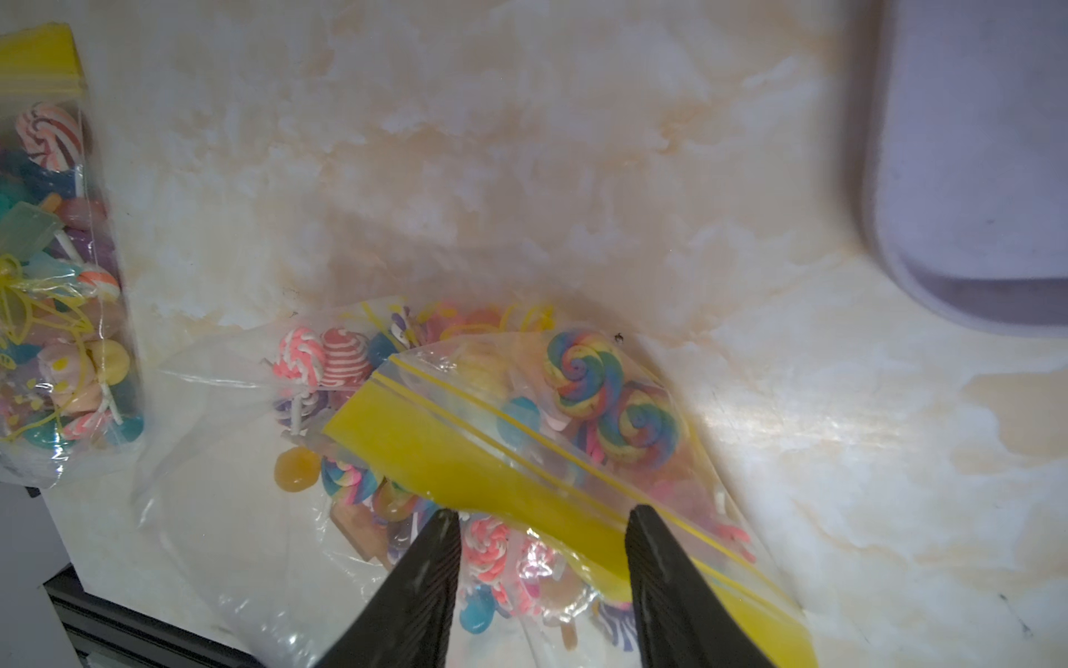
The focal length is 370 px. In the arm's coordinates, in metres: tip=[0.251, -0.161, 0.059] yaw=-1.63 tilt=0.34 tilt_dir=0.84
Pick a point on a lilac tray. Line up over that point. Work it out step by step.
Lilac tray: pixel (965, 179)
Going straight down, the gripper lands at: (571, 430)
Offset right in the image: about 0.096 m
Offset up in the image: about 0.081 m
Image right, in the arm's axes = (cos(yaw), sin(yaw)) = (cos(-1.63), sin(-1.63)) = (-0.059, -0.998)
Image up, in the arm's axes = (-sin(yaw), cos(yaw)) = (0.998, -0.059)
Move = offset right * image right + offset up * image up = 0.096 * (-0.059, -0.998) + 0.081 * (0.998, -0.059) = (0.075, -0.101) m
Goal = tip + move = (0.251, -0.161) + (0.075, -0.101) = (0.326, -0.262) m
Length of the move = sqrt(0.075^2 + (-0.101)^2) = 0.126 m
Lined up to begin with (within 0.02 m)? 0.126 >= 0.02, so no
